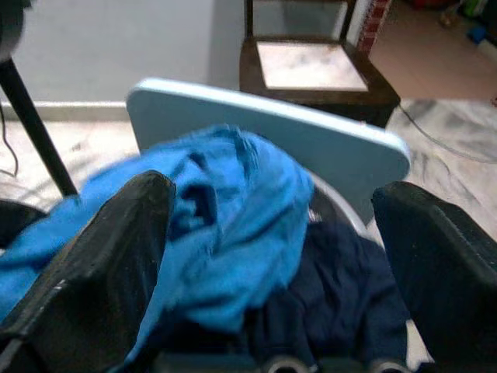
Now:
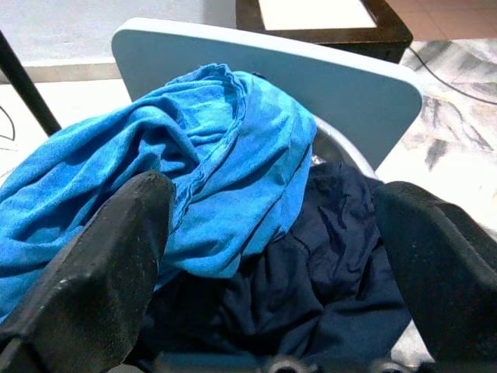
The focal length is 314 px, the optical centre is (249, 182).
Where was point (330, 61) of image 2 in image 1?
[326, 127]
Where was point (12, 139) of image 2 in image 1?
[13, 175]
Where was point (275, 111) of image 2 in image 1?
[280, 172]
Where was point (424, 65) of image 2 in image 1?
[412, 121]
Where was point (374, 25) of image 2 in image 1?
[365, 87]
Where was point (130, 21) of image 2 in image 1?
[145, 81]
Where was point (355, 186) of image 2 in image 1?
[349, 244]
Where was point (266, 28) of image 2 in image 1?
[267, 86]
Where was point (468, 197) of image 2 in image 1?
hidden
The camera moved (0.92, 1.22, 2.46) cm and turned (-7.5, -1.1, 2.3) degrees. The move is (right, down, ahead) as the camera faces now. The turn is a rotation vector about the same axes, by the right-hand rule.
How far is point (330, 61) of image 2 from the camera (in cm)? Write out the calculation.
Same point in image 1: (326, 127)
Lens distortion: small
Corrected for the turn = (326, 127) rotated by (7.5, 1.1, -2.3) degrees = (332, 80)
Shift in y = 80 − 61 = 19 px
Pixels from centre = 80 − 182 = -102 px
Depth = (focal length × move down − pixels from centre × move ahead) / shift = (314 × 1.22 − (-102) × 2.46) / 19 = (383.08 − (-250.92)) / 19 = 634 / 19 = 33.4 cm
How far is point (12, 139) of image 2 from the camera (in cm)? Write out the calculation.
Same point in image 1: (13, 175)
Lens distortion: small
Corrected for the turn = (13, 175) rotated by (7.5, 1.1, -2.3) degrees = (19, 143)
Shift in x = 19 − 12 = 7 px, too small to triangulate
Estimated depth ≈ 108.0 cm
